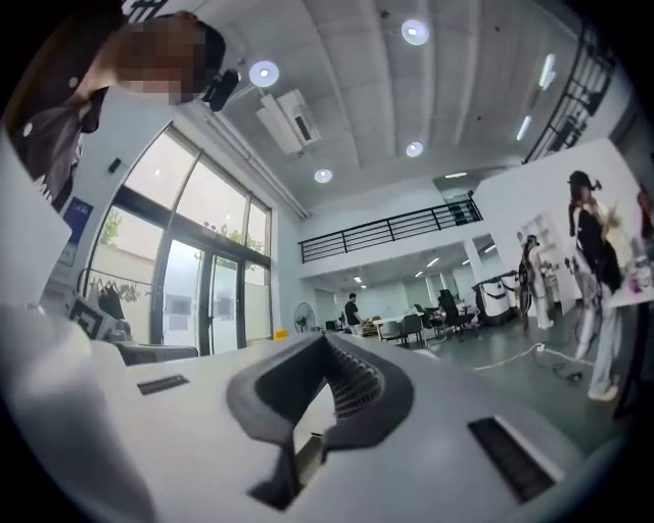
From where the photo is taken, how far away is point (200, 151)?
7.621 ft

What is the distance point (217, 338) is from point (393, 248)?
460.0cm

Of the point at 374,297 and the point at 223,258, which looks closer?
the point at 223,258

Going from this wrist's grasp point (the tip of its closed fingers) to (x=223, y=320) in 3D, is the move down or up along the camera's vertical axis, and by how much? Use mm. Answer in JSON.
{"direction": "down", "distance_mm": 1064}

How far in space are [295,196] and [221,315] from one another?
5.16 m

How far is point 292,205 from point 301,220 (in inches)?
32.18

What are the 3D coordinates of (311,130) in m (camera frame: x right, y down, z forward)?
(-0.416, -3.066, 3.094)

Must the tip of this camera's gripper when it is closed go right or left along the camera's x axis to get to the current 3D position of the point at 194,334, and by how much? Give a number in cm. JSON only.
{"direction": "left", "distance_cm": 201.6}

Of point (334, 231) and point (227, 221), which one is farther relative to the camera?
point (334, 231)

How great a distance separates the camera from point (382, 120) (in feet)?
11.86

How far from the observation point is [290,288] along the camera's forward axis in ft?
13.51

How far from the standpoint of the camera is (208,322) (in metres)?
2.01

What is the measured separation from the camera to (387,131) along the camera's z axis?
12.976 feet

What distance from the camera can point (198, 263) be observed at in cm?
213.0

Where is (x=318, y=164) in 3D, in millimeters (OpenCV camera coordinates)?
(-353, -3233, 4935)

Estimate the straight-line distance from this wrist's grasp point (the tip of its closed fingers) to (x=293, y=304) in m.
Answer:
4.26

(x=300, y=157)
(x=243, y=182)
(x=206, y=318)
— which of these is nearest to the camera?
(x=206, y=318)

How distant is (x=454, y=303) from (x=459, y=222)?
2.90 meters

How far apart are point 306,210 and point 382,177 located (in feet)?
10.06

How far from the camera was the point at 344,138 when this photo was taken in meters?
4.14

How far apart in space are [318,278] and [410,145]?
5353 millimetres

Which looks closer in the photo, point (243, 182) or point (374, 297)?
point (243, 182)

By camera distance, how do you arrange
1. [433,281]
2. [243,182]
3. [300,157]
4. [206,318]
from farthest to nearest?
[433,281]
[300,157]
[243,182]
[206,318]

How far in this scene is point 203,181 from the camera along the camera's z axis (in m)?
2.48

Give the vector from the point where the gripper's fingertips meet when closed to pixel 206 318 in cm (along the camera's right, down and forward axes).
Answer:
(-193.9, 93.3, 188.8)

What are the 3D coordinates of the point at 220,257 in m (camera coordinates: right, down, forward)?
(-2.036, 0.021, 2.552)

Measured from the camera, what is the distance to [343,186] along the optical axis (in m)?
5.52
